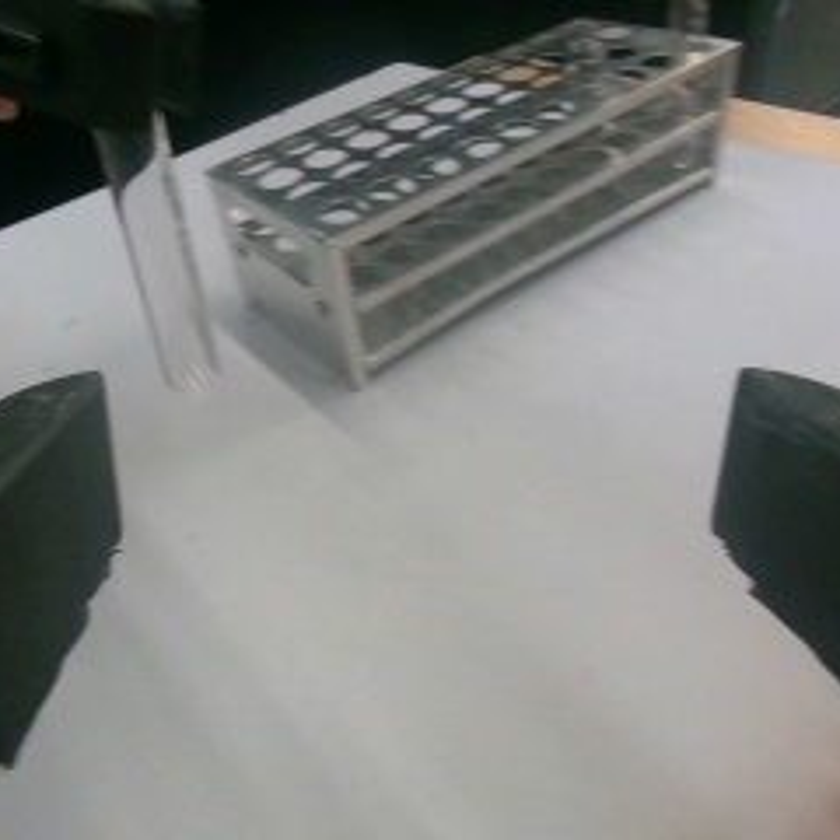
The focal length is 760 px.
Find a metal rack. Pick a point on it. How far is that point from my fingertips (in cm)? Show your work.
Where the fingertips would meet: at (423, 464), depth ≈ 11.2 cm
Metal rack: at (481, 173), depth ≈ 30.8 cm
Ahead = object depth - fingertip depth = 30.8 - 11.2 = 19.6 cm
Right of the fingertips ≈ 3.9 cm
Down from the fingertips ≈ -10.6 cm
Total distance = √(ahead² + right² + down²) = √(19.6² + 3.9² + (-10.6)²) = 22.6 cm
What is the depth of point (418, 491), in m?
0.28
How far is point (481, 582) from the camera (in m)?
0.25
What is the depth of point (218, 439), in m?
0.32
